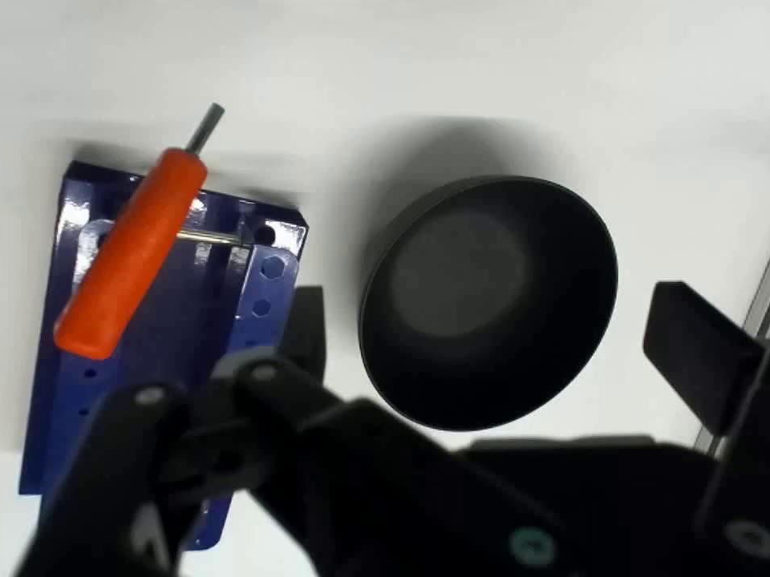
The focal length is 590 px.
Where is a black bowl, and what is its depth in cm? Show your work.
Position in the image: (459, 273)
Opposite edges: (434, 428), (538, 178)
Size in the image = sqrt((538 - 434)**2 + (428 - 178)**2) = 271 px
Real size ~ 14.9 cm
Distance = focal length * real size / size in the image = 590 * 14.9 / 271 = 32.4 cm
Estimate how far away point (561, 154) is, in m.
0.342
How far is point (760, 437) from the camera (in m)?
0.089
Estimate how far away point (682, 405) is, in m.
0.469
